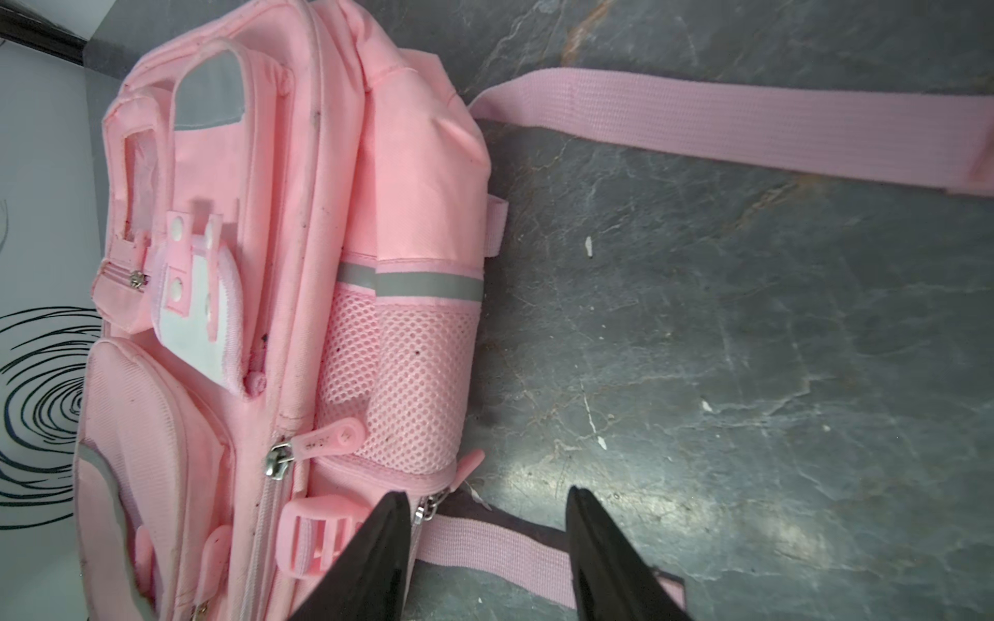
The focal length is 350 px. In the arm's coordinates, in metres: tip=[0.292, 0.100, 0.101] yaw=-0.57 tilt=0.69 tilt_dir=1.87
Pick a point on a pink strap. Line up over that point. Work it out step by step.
Pink strap: at (484, 542)
Where the gripper would land: (579, 409)
Gap right in the picture: about -0.056 m
Gap up in the picture: about -0.085 m
Picture right, in the arm's axes = (cos(yaw), sin(yaw)) = (cos(-0.57), sin(-0.57)) = (0.842, -0.540)
Picture up, in the arm's axes = (-sin(yaw), cos(yaw)) = (0.540, 0.842)
Move = gap right * picture right + gap up * picture up = -0.056 * (0.842, -0.540) + (-0.085) * (0.540, 0.842) = (-0.093, -0.041) m
Goal = tip + move = (0.292, 0.100) + (-0.093, -0.041) = (0.199, 0.059) m
Length of the move = sqrt((-0.093)^2 + (-0.041)^2) = 0.102 m
Lined up to begin with (within 0.02 m)? 0.102 >= 0.02, so no
